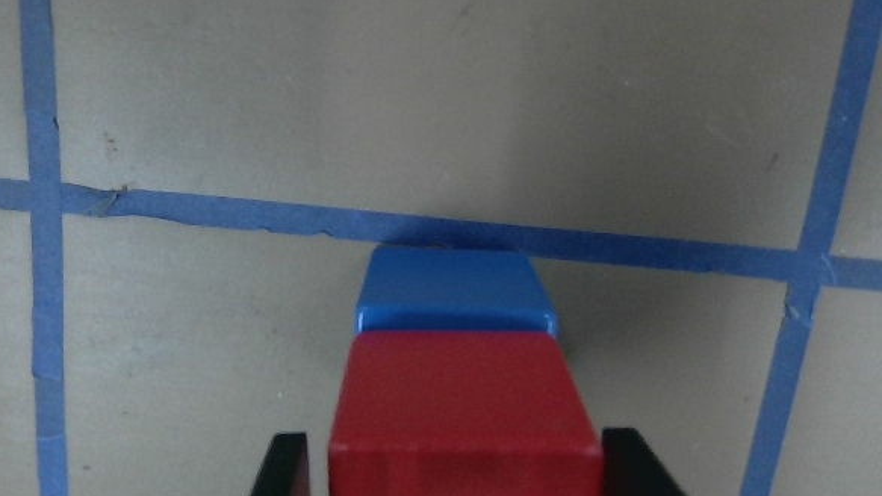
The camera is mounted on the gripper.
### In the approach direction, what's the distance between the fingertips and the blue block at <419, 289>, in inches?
Roughly 1.0 in.

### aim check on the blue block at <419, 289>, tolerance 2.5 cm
No.

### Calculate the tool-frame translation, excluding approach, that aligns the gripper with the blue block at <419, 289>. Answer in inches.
Left by 0.3 in, then up by 1.4 in.

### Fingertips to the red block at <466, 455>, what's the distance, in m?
Roughly 0.037 m.

